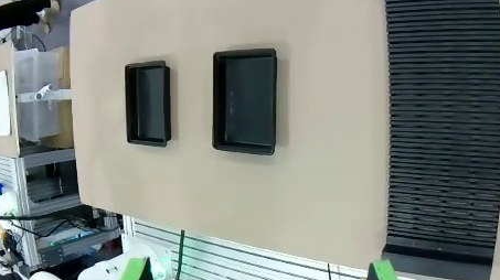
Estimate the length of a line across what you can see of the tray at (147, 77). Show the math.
Actual size ~ 19.0 cm
Opposite edges: (147, 63), (149, 145)
Size in the image = sqrt((149 - 147)**2 + (145 - 63)**2) = 82 px
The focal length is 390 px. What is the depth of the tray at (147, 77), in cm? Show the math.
Distance = focal length * actual size / size in the image = 390 * 19.0 / 82 = 90.4 cm
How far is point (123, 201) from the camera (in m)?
1.021
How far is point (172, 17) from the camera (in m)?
0.824
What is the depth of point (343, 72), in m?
0.631
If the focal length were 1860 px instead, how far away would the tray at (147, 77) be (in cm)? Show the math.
Distance = focal length * actual size / size in the image = 1860 * 19.0 / 82 = 431.0 cm
